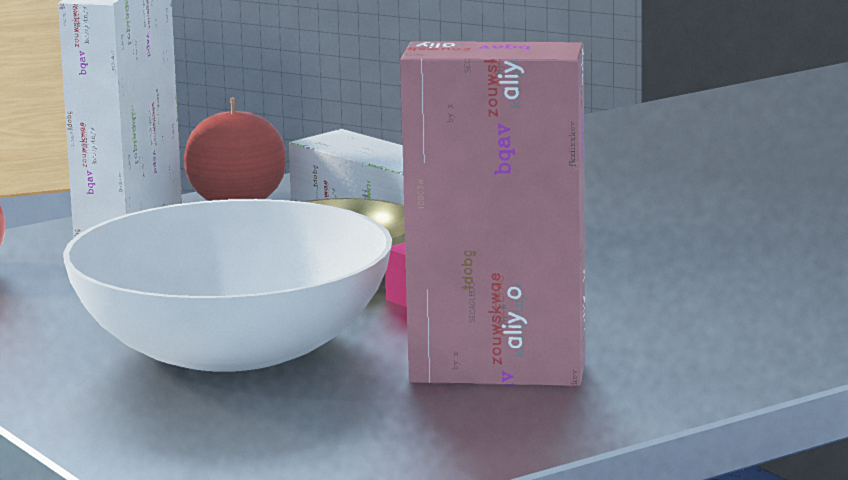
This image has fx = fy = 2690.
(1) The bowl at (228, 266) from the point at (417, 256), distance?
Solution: 0.18 meters
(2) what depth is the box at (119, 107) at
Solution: 1.60 meters
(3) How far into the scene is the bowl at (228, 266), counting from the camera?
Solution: 1.52 meters
